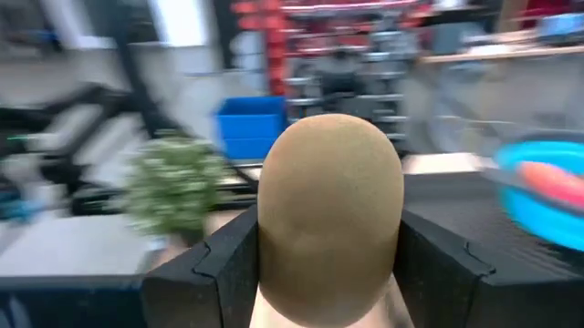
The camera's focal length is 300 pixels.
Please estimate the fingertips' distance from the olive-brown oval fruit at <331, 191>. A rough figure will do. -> Approximately 3 centimeters
